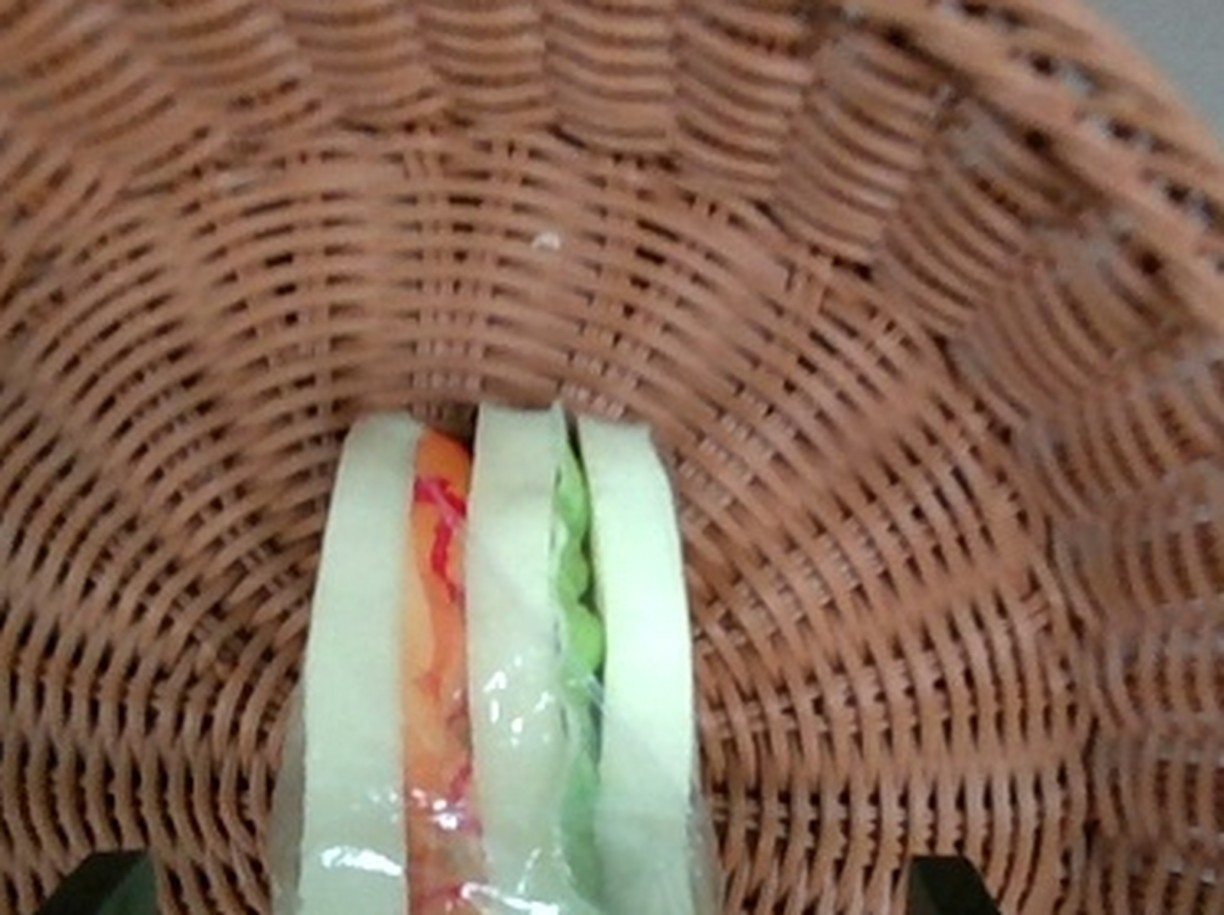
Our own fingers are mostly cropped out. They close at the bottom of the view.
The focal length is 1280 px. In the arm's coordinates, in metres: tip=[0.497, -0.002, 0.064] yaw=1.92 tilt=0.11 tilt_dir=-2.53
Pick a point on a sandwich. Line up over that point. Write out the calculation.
Sandwich: pixel (497, 814)
Going straight down, the gripper lands at: (541, 874)
Gap right in the image: about -0.006 m
Gap up in the image: about 0.007 m
Image right, in the arm's axes = (cos(yaw), sin(yaw)) = (cos(1.92), sin(1.92)) = (-0.342, 0.940)
Image up, in the arm's axes = (-sin(yaw), cos(yaw)) = (-0.940, -0.342)
Move = gap right * image right + gap up * image up = -0.006 * (-0.342, 0.940) + 0.007 * (-0.940, -0.342) = (-0.005, -0.008) m
New position = tip + move = (0.497, -0.002) + (-0.005, -0.008) = (0.492, -0.010) m
Length of the move = sqrt((-0.005)^2 + (-0.008)^2) = 0.009 m
Already lined up (within 0.02 m)? 0.009 < 0.02, so yes
